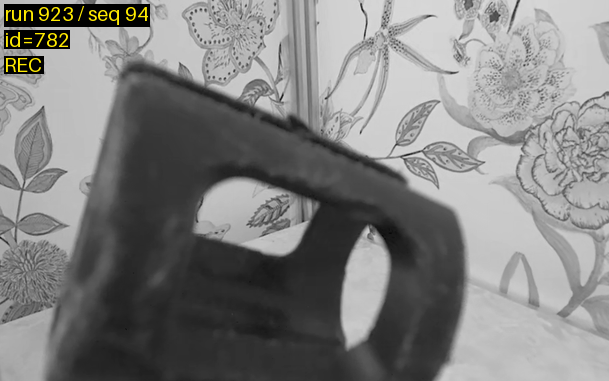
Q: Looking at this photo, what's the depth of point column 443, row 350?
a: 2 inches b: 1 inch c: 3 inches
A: c
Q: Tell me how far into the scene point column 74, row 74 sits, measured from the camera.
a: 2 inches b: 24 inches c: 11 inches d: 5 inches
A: b
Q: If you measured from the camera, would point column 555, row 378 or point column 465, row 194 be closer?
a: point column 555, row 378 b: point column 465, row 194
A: a
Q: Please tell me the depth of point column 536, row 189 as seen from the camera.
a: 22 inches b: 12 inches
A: a
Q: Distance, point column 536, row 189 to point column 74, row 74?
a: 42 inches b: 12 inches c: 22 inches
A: c
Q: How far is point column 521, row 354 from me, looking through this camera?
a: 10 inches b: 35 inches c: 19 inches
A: c
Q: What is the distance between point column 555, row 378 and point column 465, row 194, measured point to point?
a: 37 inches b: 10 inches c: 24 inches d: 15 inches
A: b
